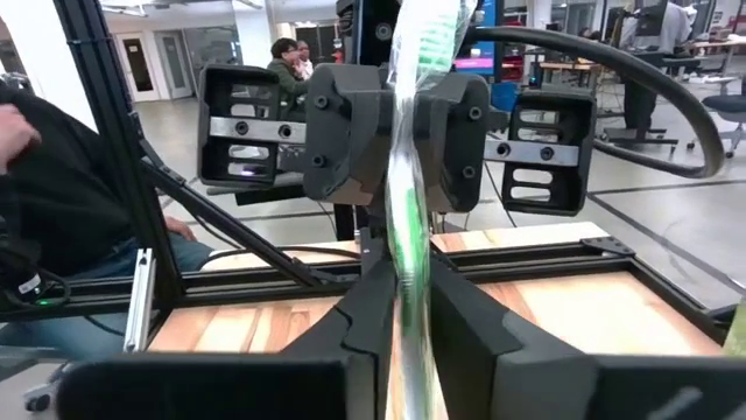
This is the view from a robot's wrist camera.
L/R offset to the plastic-wrapped toothbrush	Right 0.7 centimeters
axial distance tip to the plastic-wrapped toothbrush	2.4 centimeters
